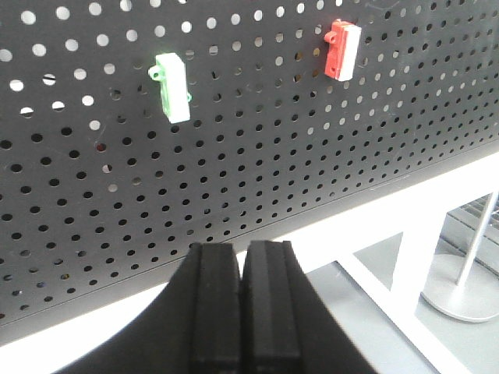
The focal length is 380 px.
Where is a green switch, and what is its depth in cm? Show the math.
Location: (173, 86)
Edge pixels: (163, 53), (177, 123)
Size in pixels = √((177 - 163)² + (123 - 53)²) = 71 px
Real size ≈ 4.1 cm
Distance from the camera = focal length · real size / size in pixels = 380 · 4.1 / 71 = 21.9 cm
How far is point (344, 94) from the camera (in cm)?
30.6
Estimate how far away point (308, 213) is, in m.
0.36
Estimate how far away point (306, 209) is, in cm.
35.5
